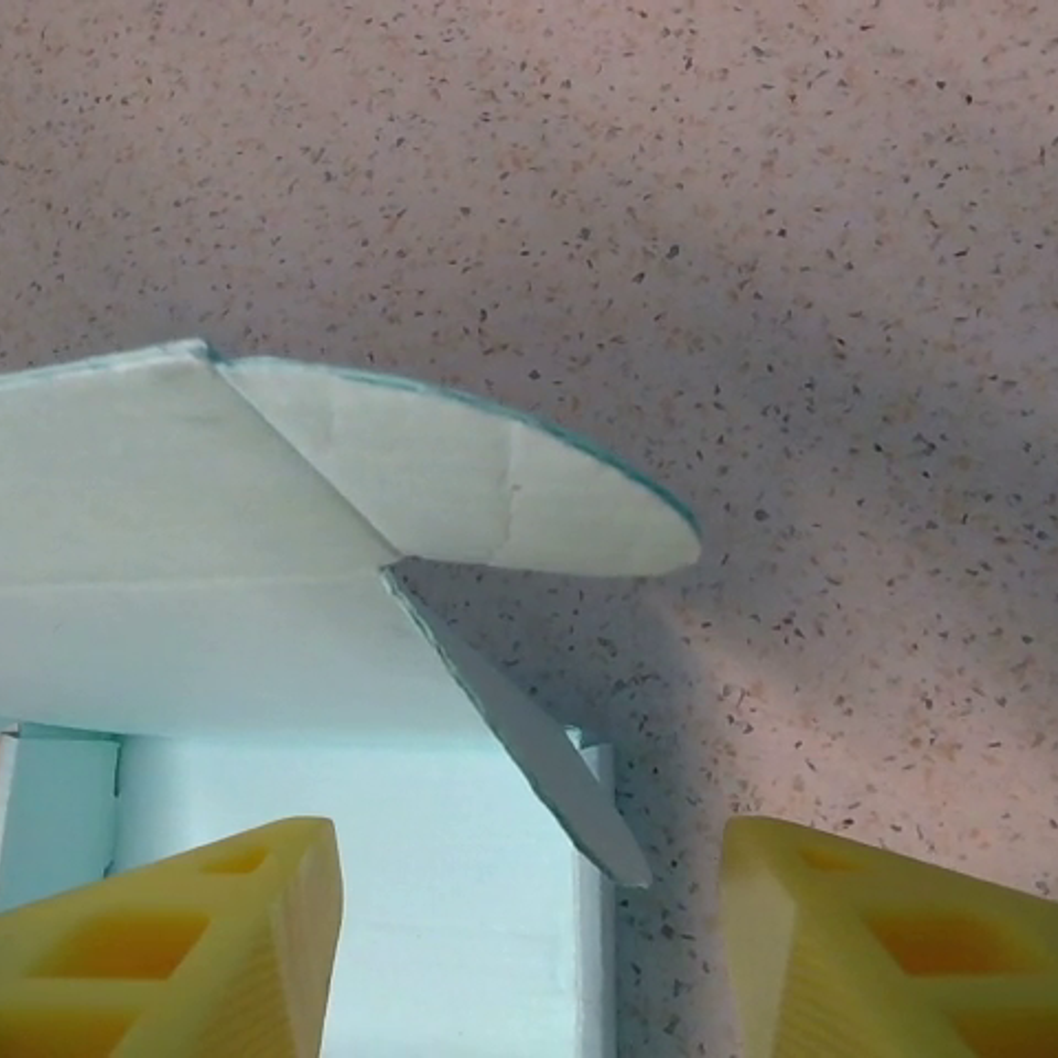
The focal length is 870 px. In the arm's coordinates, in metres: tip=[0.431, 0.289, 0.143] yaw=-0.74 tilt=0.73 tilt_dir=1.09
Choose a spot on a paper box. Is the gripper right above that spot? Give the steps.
Paper box: pixel (126, 552)
Where the gripper would land: (642, 796)
Offset right in the image ≈ -0.042 m
Offset up in the image ≈ 0.034 m
Image right, in the arm's axes = (cos(yaw), sin(yaw)) = (cos(-0.74), sin(-0.74)) = (0.738, -0.674)
Image up, in the arm's axes = (-sin(yaw), cos(yaw)) = (0.674, 0.738)
Move = offset right × image right + offset up × image up = -0.042 × (0.738, -0.674) + 0.034 × (0.674, 0.738) = (-0.008, 0.053) m
New position = tip + move = (0.431, 0.289) + (-0.008, 0.053) = (0.423, 0.342) m
Distance to move = √((-0.008)² + 0.053²) = 0.054 m
Lined up (within 0.02 m)? 0.054 ≥ 0.02, so no
